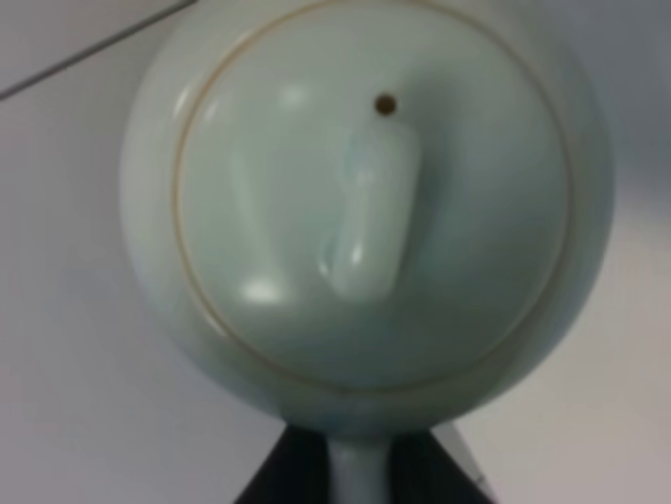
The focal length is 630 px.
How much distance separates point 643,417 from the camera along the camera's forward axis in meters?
0.22

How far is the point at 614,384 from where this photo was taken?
0.731ft

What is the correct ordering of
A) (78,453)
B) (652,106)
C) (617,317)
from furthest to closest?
(78,453) > (617,317) > (652,106)

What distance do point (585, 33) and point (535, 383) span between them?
0.484 ft

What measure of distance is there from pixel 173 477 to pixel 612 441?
0.19m

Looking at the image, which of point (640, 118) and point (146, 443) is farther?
point (146, 443)

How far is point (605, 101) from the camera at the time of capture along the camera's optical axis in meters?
0.16

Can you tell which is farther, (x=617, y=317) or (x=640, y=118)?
(x=617, y=317)

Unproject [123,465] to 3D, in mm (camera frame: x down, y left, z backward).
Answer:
(92, 96, -282)

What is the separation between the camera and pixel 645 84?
0.15m

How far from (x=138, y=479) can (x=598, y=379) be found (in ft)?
0.65

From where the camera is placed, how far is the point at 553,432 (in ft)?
0.88

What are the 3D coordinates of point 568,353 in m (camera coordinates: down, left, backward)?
(0.035, -0.082, -0.232)

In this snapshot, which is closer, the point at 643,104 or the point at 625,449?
the point at 643,104

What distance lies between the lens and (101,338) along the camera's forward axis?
28.2cm

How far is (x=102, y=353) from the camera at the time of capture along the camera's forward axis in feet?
0.93

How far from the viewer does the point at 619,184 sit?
175 mm

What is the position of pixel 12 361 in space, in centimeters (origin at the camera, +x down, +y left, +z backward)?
(4.5, 14.1, -27.5)

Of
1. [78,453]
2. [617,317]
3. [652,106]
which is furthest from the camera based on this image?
[78,453]

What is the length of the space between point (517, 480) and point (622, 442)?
87mm

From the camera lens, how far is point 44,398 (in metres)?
0.28

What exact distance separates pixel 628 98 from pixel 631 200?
30 millimetres
